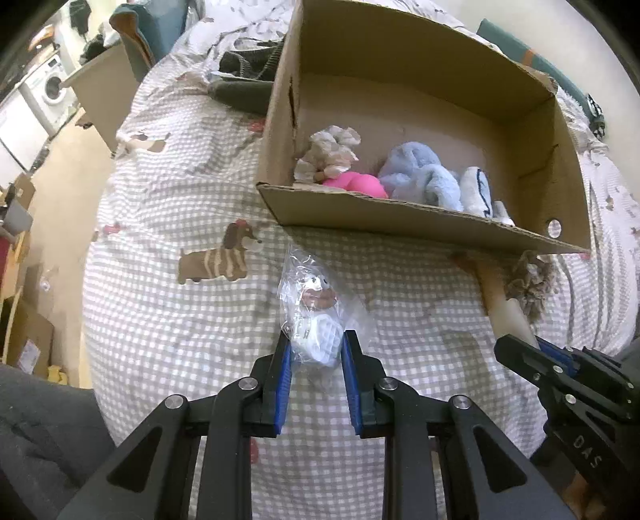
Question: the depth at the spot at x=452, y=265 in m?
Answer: It's 0.181 metres away.

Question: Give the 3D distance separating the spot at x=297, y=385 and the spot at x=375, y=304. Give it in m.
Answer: Close to 0.074 metres.

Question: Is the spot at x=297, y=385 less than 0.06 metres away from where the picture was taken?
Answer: No

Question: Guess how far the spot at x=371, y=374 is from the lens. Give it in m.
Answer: Roughly 0.084 metres from the viewpoint.

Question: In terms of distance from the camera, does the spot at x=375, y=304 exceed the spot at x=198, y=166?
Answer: No

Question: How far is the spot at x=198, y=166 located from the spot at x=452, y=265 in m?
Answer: Looks like 0.259 metres.

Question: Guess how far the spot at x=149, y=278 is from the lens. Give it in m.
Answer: Roughly 0.169 metres.

